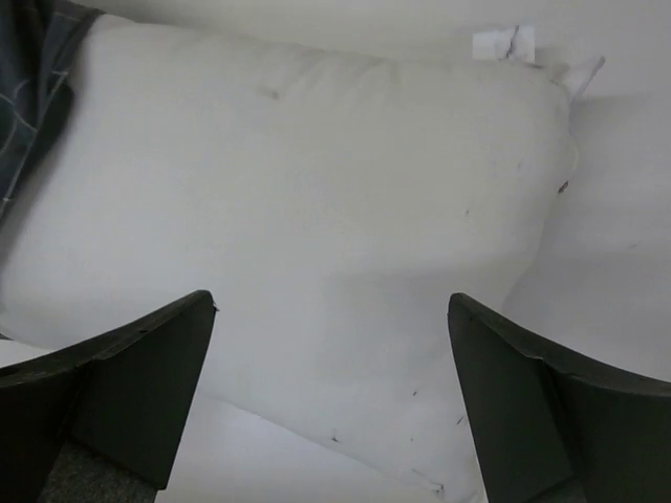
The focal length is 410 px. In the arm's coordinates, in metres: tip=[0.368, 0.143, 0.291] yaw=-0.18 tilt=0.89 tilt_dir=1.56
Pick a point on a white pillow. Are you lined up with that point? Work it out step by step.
White pillow: pixel (337, 191)
Going straight down, the gripper lands at: (368, 282)
Error right in the picture ≈ -0.018 m
Error up in the picture ≈ 0.054 m
Picture right, in the arm's axes = (cos(yaw), sin(yaw)) = (cos(-0.18), sin(-0.18)) = (0.984, -0.179)
Picture up, in the arm's axes = (-sin(yaw), cos(yaw)) = (0.179, 0.984)
Move = error right × picture right + error up × picture up = -0.018 × (0.984, -0.179) + 0.054 × (0.179, 0.984) = (-0.008, 0.056) m
Goal = tip + move = (0.368, 0.143) + (-0.008, 0.056) = (0.360, 0.199) m
Distance to move = √((-0.008)² + 0.056²) = 0.057 m
Lined up (within 0.02 m)? 0.057 ≥ 0.02, so no
